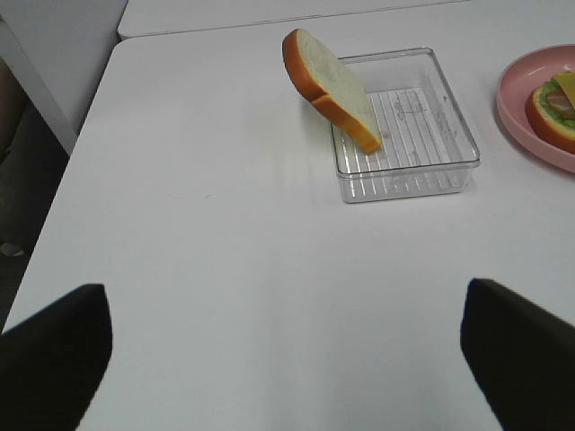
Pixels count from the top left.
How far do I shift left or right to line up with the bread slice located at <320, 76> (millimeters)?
right 38
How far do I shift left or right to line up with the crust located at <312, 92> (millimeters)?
right 30
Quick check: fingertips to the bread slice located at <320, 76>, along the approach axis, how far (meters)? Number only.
0.344
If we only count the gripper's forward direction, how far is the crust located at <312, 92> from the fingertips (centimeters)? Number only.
32.9
